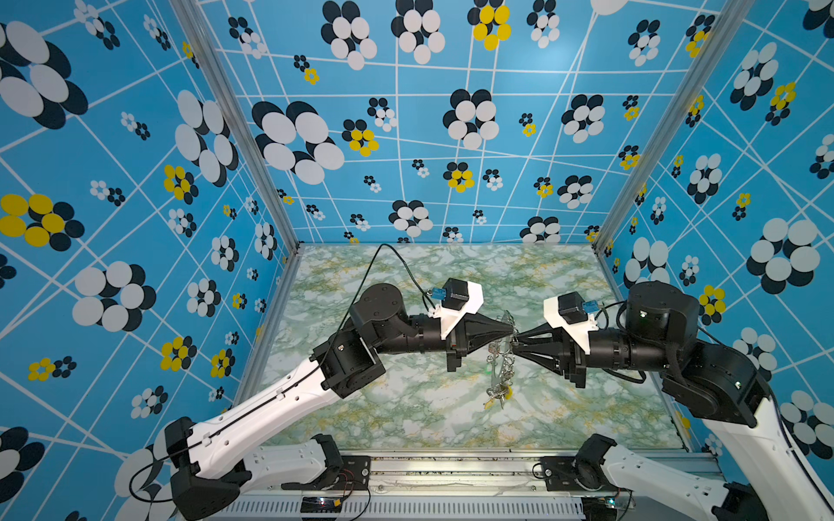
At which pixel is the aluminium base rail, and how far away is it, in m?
(408, 487), 0.733 m
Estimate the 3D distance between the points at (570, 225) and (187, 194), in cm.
117.5
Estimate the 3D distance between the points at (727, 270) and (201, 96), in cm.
130.4
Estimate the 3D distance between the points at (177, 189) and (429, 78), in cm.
65.0
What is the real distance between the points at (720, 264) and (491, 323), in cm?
66.9
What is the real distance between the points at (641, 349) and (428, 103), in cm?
77.6
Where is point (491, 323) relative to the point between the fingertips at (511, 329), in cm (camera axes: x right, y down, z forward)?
-3.2, -1.0, -1.2
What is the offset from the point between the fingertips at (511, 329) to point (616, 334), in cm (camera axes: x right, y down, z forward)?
13.6, 0.1, -3.5
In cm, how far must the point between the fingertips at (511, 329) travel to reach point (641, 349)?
16.8
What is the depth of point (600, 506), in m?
0.715
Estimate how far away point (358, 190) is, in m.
1.078
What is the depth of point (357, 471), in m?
0.749
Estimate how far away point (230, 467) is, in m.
0.413
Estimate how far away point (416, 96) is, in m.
0.857
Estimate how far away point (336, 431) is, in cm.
80.9
